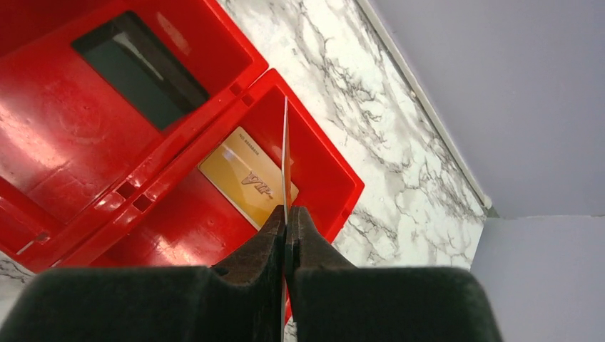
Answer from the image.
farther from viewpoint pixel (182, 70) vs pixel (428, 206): pixel (428, 206)
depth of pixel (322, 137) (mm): 232
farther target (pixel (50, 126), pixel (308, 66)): pixel (308, 66)
